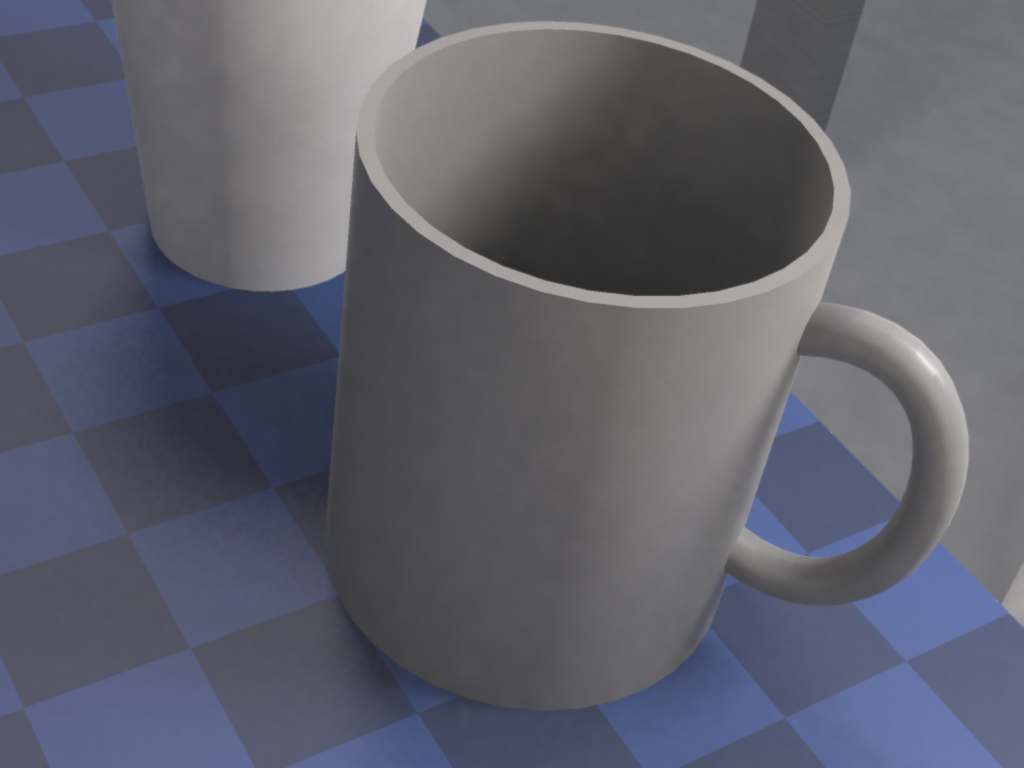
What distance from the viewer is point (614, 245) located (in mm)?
350

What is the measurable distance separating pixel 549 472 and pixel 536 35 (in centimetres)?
9.3

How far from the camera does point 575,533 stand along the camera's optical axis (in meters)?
0.288

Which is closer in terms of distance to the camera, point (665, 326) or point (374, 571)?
point (665, 326)

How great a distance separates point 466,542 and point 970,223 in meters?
1.922

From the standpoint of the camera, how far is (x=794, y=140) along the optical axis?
11.99 inches

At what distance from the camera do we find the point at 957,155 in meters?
2.222

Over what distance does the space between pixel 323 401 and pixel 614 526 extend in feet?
0.383

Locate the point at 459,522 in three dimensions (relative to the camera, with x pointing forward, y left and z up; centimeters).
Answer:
(29.3, 1.0, -2.6)

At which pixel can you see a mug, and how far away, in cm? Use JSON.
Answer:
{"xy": [577, 416], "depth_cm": 26.9}

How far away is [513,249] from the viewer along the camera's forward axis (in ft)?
1.155

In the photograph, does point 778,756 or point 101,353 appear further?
point 101,353

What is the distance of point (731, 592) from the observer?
355mm

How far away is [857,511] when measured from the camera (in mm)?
379

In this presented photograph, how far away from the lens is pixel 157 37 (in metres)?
0.360

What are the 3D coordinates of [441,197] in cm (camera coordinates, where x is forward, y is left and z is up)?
(33.2, 1.5, 3.9)

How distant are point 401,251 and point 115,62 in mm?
250
